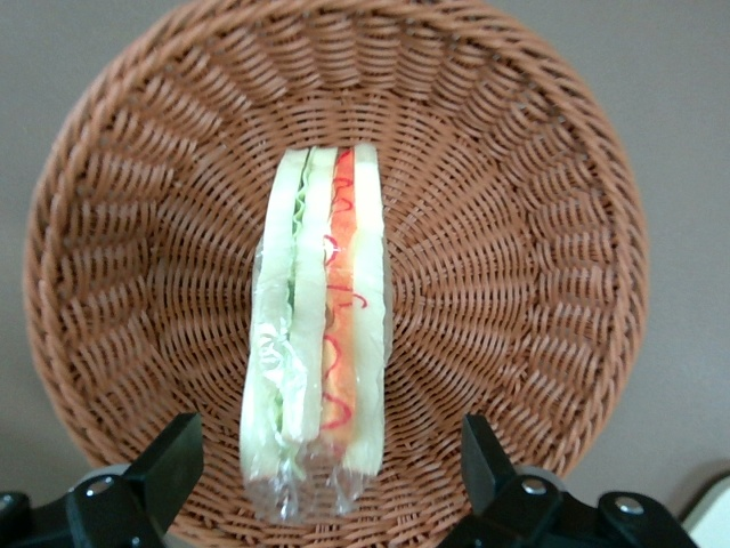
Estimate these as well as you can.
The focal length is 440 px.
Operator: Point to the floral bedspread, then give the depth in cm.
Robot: This image doesn't seem to have a floral bedspread in it.
Operator: Give me the depth of the basket seen at 512,228. Reply in plain English.
Robot: Estimated at 25.0 centimetres.
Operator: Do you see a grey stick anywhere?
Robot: no
Operator: What distance is the spot at pixel 638,130 from the camera at? Reply in plain English.
Robot: Roughly 26.3 centimetres from the viewpoint.
Operator: The spot at pixel 27,268 and the spot at pixel 577,383: which is further from the camera? Reply in plain English.
Robot: Looks like the spot at pixel 577,383.
Operator: What's the distance between the spot at pixel 37,119 and the sandwich seen at 318,343? Reply in plain English.
Robot: The distance is about 20.3 centimetres.
